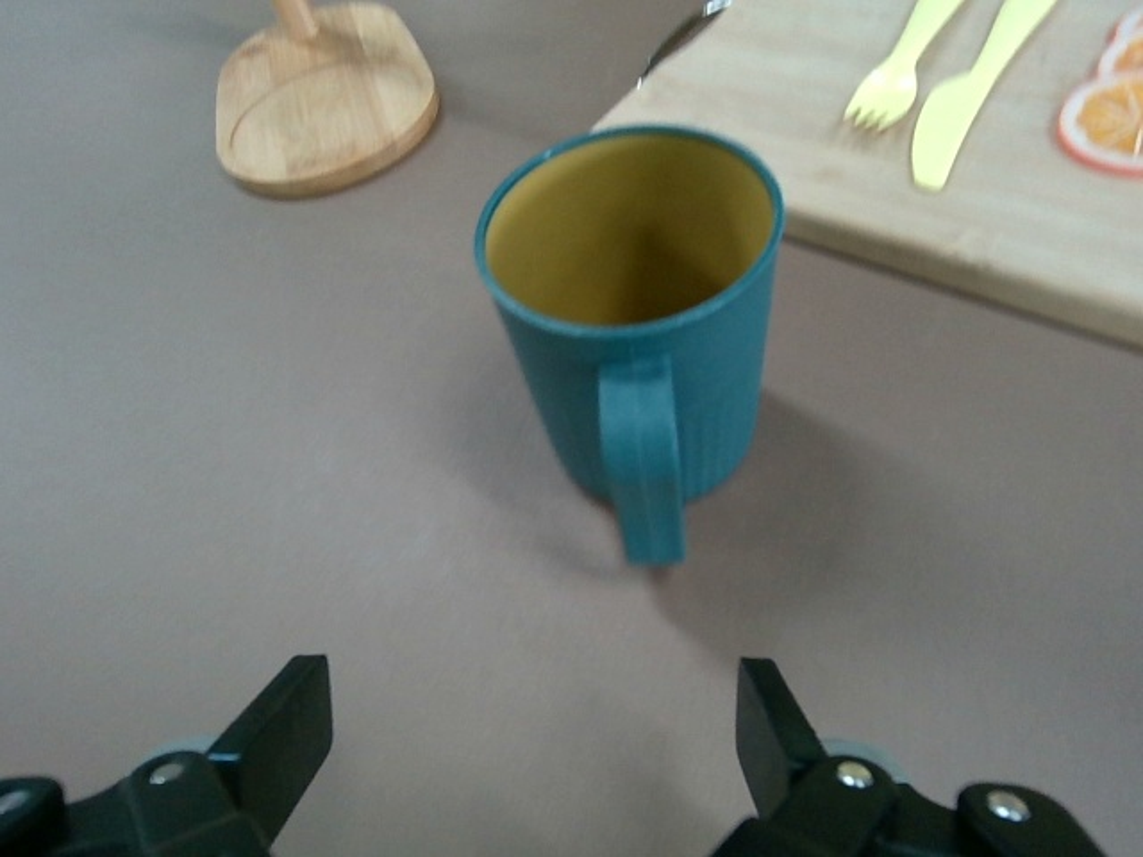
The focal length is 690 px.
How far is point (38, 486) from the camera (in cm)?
29.6
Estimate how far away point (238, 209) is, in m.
0.391
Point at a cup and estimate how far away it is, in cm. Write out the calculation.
Position in the image: (629, 241)
Endpoints: (589, 135), (730, 471)
Size in the image = sqrt((730 - 589)^2 + (471 - 135)^2) = 364 px
True size: about 11.6 cm
Distance from the camera = focal length * true size / size in the image = 690 * 11.6 / 364 = 22.0 cm
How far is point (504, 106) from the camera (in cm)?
40.5
